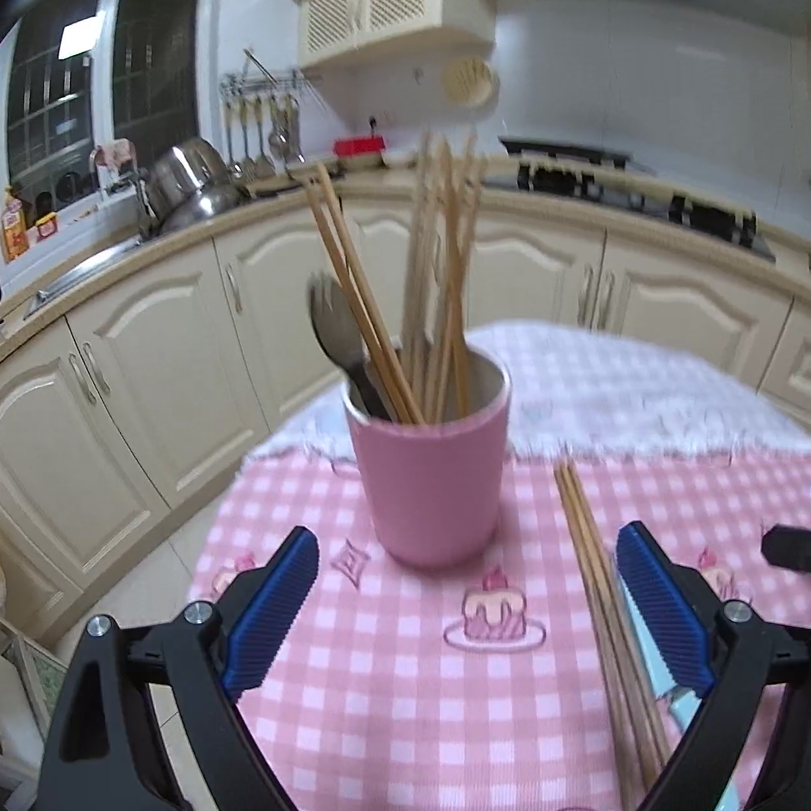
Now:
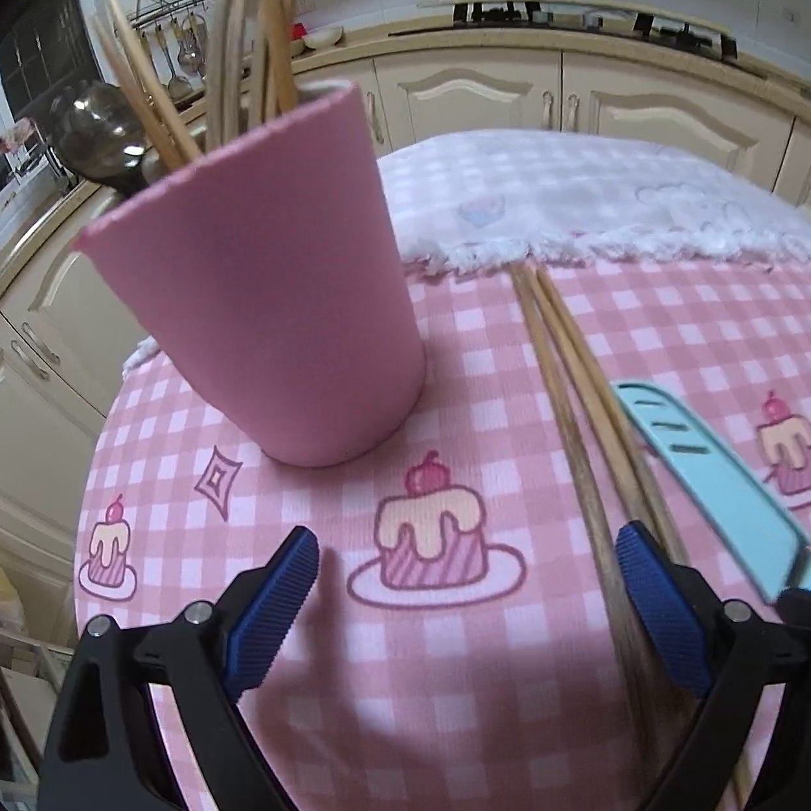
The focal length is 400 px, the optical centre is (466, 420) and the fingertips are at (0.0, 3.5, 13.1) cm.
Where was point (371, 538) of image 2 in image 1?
[460, 611]
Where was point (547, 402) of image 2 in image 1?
[569, 546]
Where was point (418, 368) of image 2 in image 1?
[494, 520]
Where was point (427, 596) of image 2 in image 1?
[490, 644]
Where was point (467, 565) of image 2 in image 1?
[514, 630]
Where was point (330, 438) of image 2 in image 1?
[438, 552]
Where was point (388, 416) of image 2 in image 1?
[474, 545]
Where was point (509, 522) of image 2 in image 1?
[539, 610]
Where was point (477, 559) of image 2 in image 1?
[520, 627]
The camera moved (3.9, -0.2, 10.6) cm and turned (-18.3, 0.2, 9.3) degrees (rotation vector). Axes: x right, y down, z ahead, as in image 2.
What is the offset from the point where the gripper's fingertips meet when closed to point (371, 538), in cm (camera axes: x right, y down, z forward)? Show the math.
Same point in image 1: (460, 611)
Lens distortion: too large to triangulate
Depth ≈ 12.3 cm
Right of the camera ≈ -3.1 cm
Down from the camera ≈ 3.8 cm
From the fingertips = (right, down, depth) - fingertips = (-3.1, 3.8, 12.3) - (0.0, 3.5, 13.1) = (-3.1, 0.3, -0.8) cm
Is that point where the fingertips would close? maybe
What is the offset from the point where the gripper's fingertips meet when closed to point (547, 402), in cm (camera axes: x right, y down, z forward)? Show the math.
Same point in image 1: (569, 546)
Lens distortion: too large to triangulate
Depth ≈ 14.3 cm
Right of the camera = (x - centre x) * depth / focal length = (547 - 466) * 14.3 / 400 = 2.9 cm
Down from the camera = (y - centre y) * depth / focal length = (402 - 420) * 14.3 / 400 = -0.6 cm
From the fingertips = (right, down, depth) - fingertips = (2.9, -0.6, 14.3) - (0.0, 3.5, 13.1) = (2.9, -4.1, 1.2) cm
Is that point where the fingertips would close? no
